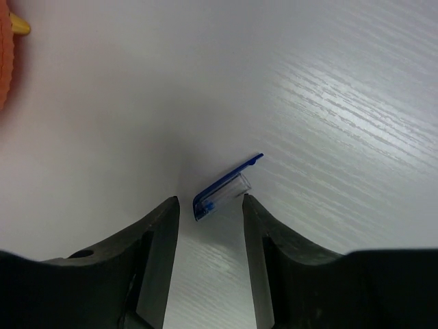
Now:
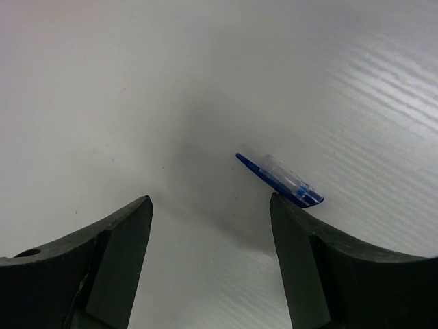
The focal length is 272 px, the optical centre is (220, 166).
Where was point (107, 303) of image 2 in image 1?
on the gripper
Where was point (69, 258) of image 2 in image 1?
on the gripper
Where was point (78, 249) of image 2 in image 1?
on the gripper
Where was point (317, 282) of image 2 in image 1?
on the gripper
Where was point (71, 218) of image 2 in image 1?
out of view
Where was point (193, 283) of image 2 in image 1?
out of view
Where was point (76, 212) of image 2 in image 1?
out of view
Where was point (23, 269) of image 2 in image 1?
on the gripper
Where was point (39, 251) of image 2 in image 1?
on the gripper
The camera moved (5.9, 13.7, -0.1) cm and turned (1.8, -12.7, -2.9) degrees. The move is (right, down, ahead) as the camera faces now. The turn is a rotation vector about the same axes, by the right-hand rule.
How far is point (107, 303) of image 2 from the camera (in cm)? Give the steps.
In image 1: it moves with the camera, so can't triangulate
Depth ≈ 9.1 cm
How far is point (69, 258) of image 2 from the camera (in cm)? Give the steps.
In image 1: it moves with the camera, so can't triangulate
Depth ≈ 7.0 cm
